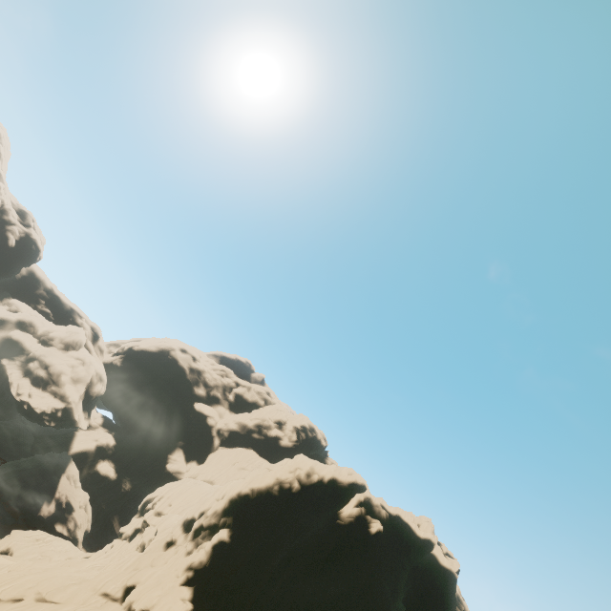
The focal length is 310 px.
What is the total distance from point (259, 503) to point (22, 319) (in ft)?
280

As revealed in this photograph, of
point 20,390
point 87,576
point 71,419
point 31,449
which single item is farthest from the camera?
point 31,449

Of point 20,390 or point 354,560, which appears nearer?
point 354,560

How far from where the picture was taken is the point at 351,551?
1164 inches

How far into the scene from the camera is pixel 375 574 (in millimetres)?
30375

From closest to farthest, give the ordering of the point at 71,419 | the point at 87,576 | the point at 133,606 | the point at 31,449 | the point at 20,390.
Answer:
1. the point at 133,606
2. the point at 87,576
3. the point at 20,390
4. the point at 71,419
5. the point at 31,449

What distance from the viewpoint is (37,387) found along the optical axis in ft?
220

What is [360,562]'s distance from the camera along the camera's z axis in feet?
97.9

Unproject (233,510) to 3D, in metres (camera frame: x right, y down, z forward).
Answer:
(-7.65, 21.74, 32.44)

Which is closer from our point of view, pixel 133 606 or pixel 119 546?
pixel 133 606

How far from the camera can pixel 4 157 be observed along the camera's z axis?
67.0 metres

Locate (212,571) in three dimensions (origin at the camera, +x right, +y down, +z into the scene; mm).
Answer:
(-8926, 25497, 29297)

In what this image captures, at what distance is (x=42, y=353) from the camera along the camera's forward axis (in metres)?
74.1

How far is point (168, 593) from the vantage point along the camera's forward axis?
2747 centimetres

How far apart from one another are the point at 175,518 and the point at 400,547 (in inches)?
1121

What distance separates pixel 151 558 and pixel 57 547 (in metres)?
24.8

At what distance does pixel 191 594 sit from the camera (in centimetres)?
2778

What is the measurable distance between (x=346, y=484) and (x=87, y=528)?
216 feet

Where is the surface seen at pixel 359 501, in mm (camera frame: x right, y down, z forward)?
(5843, 21252, 33094)

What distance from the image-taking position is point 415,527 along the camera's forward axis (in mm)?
36000

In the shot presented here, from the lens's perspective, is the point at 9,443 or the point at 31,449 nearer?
the point at 9,443

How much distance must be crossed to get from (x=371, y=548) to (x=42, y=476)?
227 feet

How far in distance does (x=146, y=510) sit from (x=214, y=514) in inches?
1064
